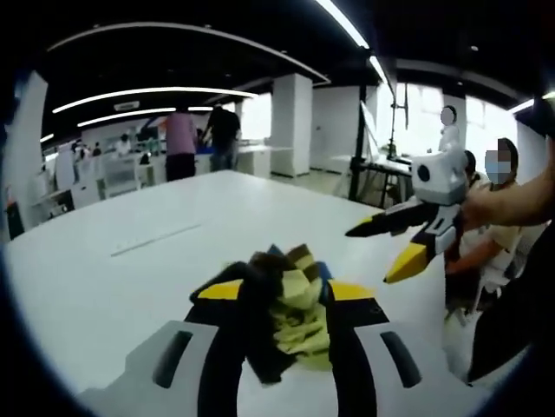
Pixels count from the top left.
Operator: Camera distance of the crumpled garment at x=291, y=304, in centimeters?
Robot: Approx. 17.1 cm.
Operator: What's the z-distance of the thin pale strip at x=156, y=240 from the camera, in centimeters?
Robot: Approx. 36.1 cm.
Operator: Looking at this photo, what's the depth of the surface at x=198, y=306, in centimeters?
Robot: Approx. 7.1 cm.
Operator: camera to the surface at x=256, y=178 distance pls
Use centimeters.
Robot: Approx. 93.2 cm.
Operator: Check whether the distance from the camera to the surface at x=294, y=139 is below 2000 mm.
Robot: No.
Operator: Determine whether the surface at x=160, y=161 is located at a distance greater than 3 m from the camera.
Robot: No.
